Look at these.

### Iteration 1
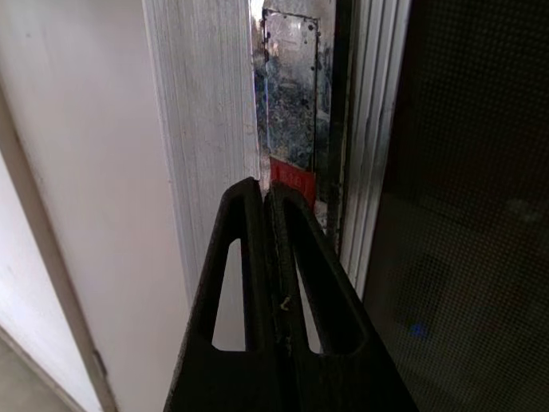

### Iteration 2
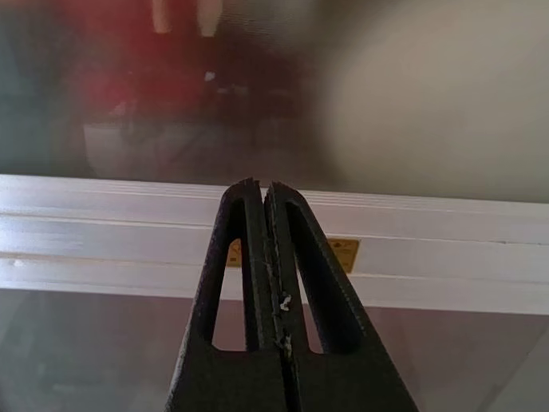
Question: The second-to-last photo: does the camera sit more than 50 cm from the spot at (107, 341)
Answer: Yes


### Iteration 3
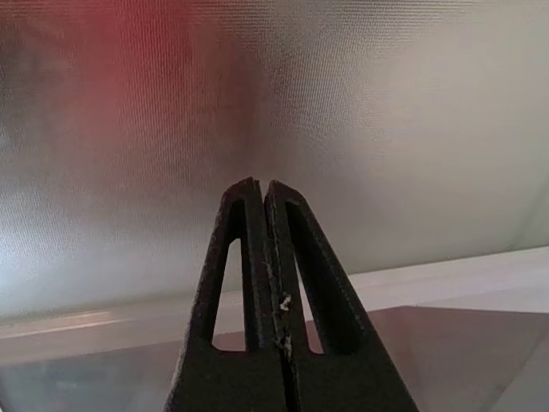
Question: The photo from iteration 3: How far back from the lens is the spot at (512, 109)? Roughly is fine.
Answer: 30 cm or so.

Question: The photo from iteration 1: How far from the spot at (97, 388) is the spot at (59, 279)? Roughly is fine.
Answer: That's roughly 39 cm.

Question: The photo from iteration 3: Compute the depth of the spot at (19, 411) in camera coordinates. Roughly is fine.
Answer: 50 cm or so.

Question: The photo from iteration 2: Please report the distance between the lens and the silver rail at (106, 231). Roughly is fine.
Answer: Around 34 cm.

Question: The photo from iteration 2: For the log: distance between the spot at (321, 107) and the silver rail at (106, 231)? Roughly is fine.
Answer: My estimate is 16 cm.

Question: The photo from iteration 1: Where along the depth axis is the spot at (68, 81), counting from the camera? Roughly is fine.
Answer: It's roughly 61 cm from the lens.

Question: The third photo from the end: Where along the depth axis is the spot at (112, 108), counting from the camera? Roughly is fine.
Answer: The camera is 57 cm from the spot at (112, 108).

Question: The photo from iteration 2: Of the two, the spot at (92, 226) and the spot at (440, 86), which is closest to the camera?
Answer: The nearer one is the spot at (440, 86).

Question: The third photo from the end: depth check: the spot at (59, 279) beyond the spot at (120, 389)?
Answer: No

